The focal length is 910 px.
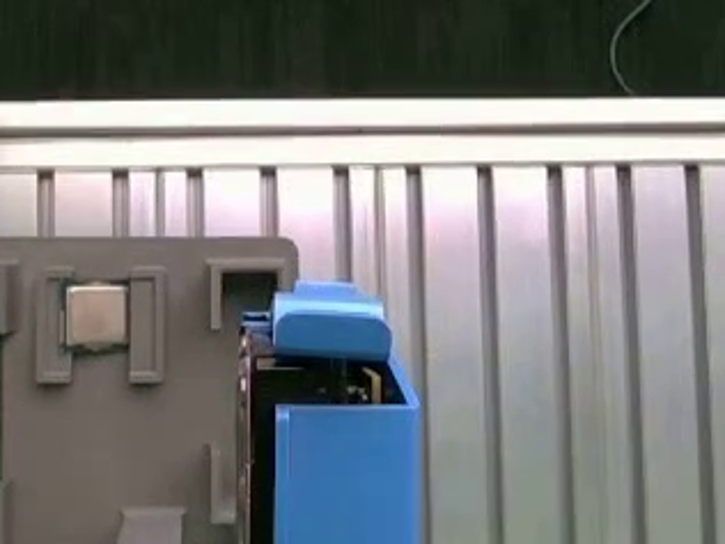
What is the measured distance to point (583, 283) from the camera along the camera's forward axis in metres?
0.52

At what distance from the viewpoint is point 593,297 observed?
1.703 ft

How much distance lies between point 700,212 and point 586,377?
11.4cm

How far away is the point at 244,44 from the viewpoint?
1.30 metres

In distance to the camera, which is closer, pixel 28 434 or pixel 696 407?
pixel 28 434

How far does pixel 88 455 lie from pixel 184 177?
0.15 meters

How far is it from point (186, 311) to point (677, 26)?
1190 mm

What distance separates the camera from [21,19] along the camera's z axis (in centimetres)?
124.3

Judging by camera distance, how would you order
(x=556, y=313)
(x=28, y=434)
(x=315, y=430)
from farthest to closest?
(x=556, y=313), (x=28, y=434), (x=315, y=430)

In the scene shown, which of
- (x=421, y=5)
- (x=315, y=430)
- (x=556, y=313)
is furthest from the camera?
(x=421, y=5)

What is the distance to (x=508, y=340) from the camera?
510 mm

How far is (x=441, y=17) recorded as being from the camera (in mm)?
1359

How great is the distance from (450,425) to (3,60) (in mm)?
1001

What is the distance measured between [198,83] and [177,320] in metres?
0.89

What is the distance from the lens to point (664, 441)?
52.4cm

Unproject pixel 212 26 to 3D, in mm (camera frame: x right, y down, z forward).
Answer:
(-219, -358, 1293)

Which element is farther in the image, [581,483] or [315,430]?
[581,483]

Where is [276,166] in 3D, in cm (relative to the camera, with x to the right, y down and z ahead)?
(-4.7, -5.7, 48.7)

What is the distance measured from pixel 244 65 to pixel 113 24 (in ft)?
0.65

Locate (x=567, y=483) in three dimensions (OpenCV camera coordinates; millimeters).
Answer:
(110, 114, 514)

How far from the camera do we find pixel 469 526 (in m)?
0.50

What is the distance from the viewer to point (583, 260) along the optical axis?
0.52m

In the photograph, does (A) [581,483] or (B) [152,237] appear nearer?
(B) [152,237]
